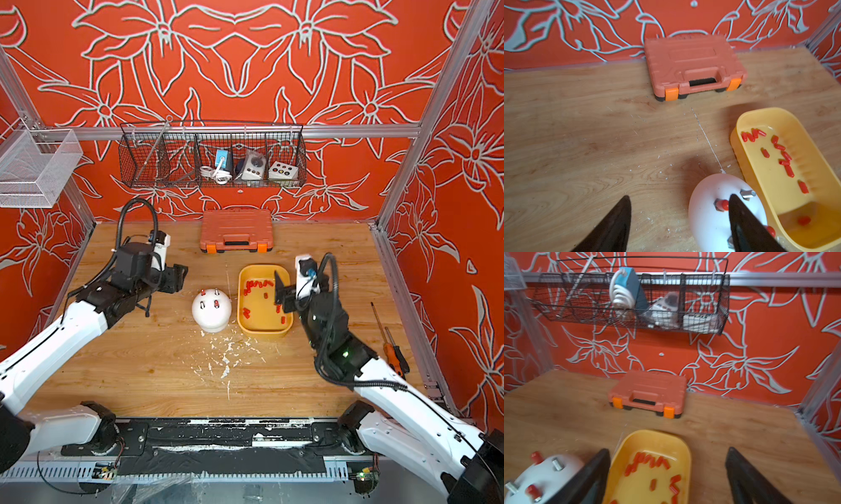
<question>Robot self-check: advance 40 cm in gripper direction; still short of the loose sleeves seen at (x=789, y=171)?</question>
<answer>nope</answer>
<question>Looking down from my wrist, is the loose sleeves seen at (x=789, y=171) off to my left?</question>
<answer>nope</answer>
